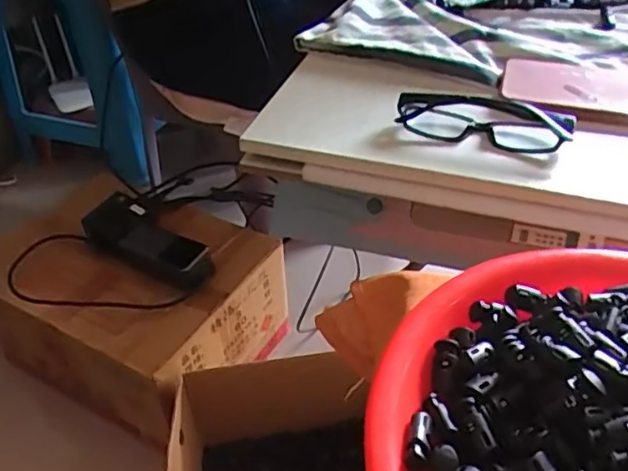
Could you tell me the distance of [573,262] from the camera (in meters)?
0.36

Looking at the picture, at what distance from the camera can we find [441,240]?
1.880 ft

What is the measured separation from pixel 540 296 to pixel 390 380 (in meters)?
0.11

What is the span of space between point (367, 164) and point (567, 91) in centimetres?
20.7

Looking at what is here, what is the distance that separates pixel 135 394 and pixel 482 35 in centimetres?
57.9

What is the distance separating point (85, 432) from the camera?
1120 millimetres

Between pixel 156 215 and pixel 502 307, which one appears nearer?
pixel 502 307

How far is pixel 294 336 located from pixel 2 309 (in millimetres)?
434

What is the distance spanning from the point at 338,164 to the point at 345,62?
0.18m

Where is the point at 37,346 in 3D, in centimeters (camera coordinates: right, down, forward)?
(-38.8, 15.7, 82.9)

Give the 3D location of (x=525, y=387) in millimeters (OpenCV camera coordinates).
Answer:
(104, 74, 288)

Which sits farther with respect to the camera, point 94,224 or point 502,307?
point 94,224

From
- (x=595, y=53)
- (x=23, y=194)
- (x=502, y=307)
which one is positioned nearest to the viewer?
(x=502, y=307)

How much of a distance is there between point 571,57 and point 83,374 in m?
0.71

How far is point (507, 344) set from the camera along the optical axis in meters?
0.30

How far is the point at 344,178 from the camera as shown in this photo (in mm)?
461

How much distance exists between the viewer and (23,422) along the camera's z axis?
1110 millimetres

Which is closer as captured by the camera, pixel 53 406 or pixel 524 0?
pixel 524 0

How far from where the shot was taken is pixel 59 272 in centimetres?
84.0

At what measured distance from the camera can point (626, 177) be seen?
1.569 ft

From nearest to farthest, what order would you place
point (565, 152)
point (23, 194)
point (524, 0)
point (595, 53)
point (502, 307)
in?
point (502, 307)
point (565, 152)
point (595, 53)
point (524, 0)
point (23, 194)

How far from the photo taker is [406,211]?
55.3 centimetres

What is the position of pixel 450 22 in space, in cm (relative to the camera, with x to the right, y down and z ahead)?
(14.5, -22.6, 62.7)
